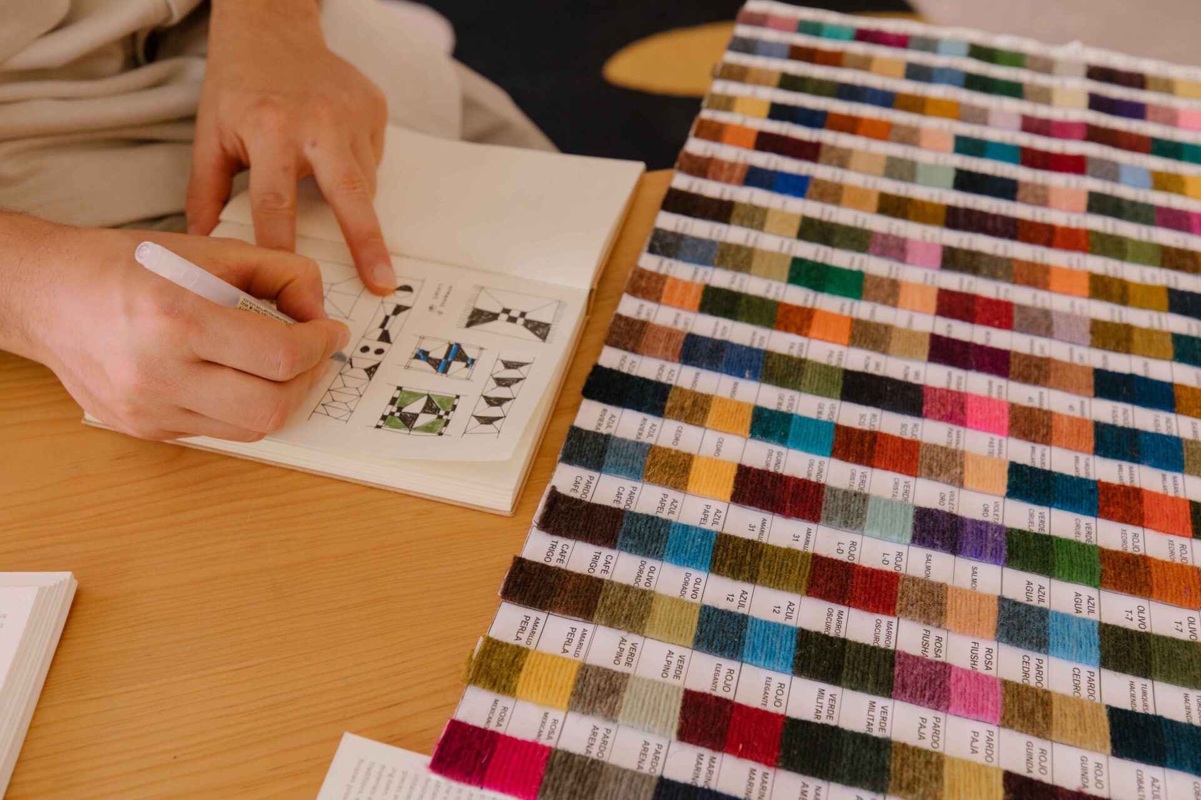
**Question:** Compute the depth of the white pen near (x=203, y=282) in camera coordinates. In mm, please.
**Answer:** about 589 millimeters

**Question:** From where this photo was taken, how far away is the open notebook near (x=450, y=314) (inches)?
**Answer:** about 26.7 inches

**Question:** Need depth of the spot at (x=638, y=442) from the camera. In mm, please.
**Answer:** about 644 millimeters

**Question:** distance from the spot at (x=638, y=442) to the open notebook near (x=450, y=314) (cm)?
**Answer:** about 13.7 centimeters

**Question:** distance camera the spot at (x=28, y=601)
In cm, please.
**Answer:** about 57.9 centimeters

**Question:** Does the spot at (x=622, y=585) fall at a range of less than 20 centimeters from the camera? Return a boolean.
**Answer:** false

